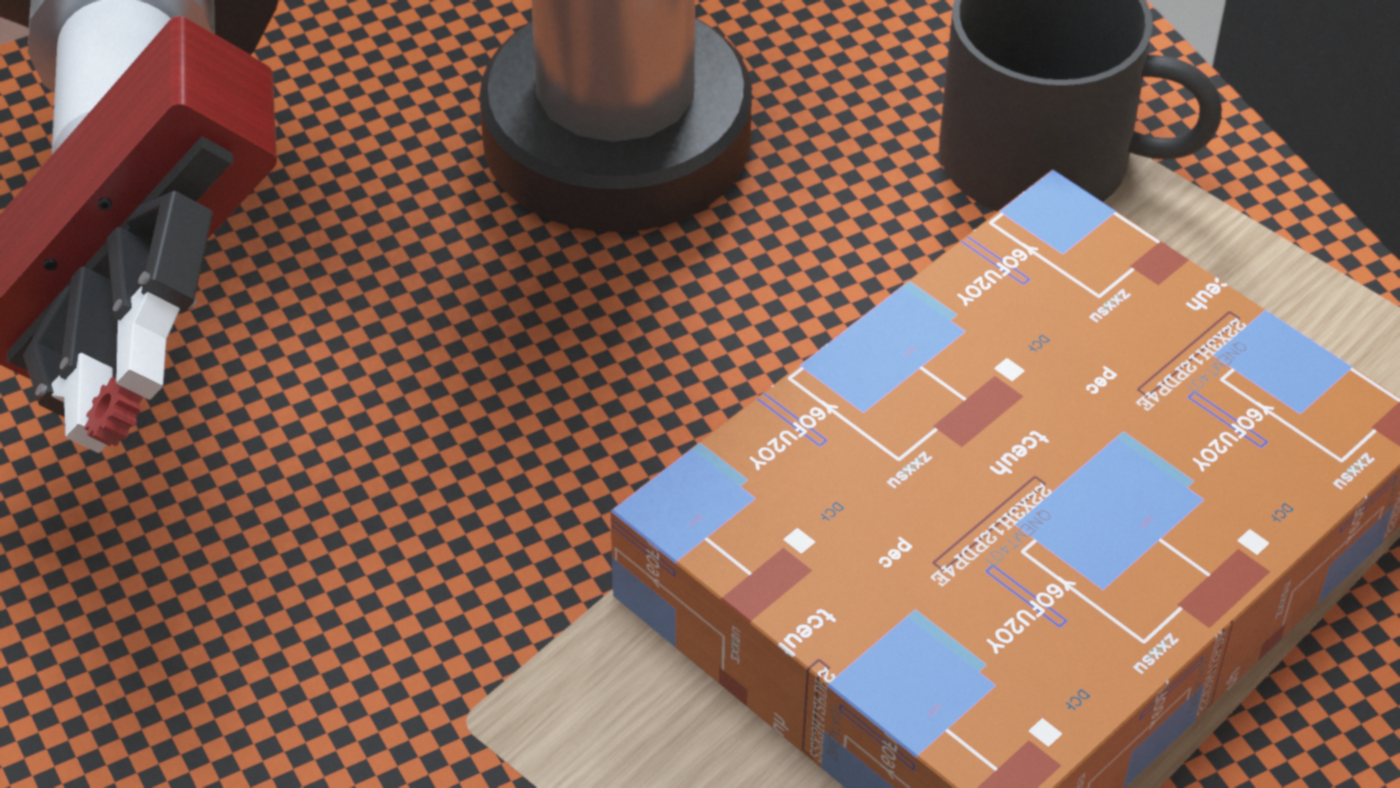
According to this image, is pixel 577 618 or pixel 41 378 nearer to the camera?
pixel 41 378

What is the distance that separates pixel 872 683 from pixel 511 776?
0.144 meters

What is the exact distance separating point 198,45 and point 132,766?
27.4 centimetres

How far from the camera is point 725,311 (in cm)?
118.9

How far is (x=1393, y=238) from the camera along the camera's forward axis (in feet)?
5.598

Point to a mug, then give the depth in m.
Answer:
(1056,118), 1.179 m

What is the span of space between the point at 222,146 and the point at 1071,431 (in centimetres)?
34.7

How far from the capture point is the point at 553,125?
1.213 metres

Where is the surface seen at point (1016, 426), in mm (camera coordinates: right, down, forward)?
(123, 13, 1075)

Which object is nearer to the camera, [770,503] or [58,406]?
[58,406]

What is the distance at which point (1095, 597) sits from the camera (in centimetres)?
102.2

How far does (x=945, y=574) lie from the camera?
1028 millimetres

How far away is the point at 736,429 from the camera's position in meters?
1.073

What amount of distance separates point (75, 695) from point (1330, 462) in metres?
0.491

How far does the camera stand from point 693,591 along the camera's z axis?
1.034m

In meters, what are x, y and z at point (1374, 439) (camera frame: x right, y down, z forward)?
(0.262, 0.018, 1.072)

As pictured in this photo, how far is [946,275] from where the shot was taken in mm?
1127
